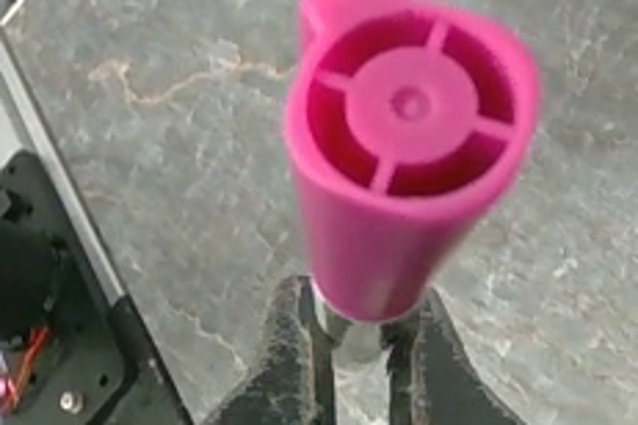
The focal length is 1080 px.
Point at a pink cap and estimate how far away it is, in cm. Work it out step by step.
Pixel: (415, 95)
Opposite edges: (285, 133), (517, 168)
Size in pixels = √((517 - 285)² + (168 - 133)²) = 235 px
Actual size ≈ 1.6 cm
Distance from the camera = focal length × actual size / size in pixels = 1080 × 1.6 / 235 = 7.4 cm
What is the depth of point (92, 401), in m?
0.536
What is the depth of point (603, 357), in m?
0.394
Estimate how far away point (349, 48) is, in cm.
7.4
